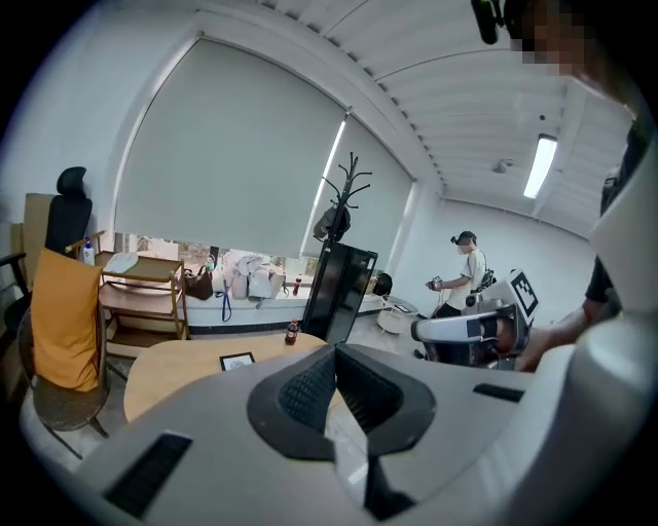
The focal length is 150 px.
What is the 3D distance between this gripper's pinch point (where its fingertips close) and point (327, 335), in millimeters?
1429

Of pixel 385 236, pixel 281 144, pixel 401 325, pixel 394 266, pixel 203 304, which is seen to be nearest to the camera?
pixel 203 304

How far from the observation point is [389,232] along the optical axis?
2412 mm

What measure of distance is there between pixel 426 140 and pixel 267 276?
276.6cm

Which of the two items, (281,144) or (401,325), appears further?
(401,325)

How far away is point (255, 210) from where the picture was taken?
1237 millimetres

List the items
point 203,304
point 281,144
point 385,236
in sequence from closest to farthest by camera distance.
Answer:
point 203,304
point 281,144
point 385,236

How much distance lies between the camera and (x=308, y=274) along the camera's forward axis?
1.982 m

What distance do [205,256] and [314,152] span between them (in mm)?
1427

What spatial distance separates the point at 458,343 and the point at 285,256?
1.554 m

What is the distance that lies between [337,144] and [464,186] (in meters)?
2.644

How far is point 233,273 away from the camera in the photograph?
117.7cm

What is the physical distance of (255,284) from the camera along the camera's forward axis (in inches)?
48.13

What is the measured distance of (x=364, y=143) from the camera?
1593 mm

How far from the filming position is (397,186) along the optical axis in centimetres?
218.9

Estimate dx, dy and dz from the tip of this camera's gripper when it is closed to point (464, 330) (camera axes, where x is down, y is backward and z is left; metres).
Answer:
(0.016, -0.019, -0.134)

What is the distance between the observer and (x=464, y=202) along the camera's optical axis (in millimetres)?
2489

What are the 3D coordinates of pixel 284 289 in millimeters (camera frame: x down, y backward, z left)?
(258, -1624, 506)

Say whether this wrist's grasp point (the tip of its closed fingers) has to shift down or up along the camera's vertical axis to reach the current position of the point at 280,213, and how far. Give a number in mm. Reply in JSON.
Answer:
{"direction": "up", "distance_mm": 542}

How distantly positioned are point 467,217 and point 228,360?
3950mm

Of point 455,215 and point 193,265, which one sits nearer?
point 193,265

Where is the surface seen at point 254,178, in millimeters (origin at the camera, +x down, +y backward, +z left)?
(-738, -1135, 648)

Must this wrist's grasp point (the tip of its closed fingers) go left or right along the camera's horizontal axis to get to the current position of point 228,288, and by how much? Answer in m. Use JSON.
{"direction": "left", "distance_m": 0.873}

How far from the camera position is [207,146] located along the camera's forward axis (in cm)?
82.9

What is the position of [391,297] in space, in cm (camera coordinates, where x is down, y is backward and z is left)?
(50.8, -233.5, -94.4)

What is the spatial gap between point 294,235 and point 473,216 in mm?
3358

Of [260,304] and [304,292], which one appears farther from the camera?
[304,292]
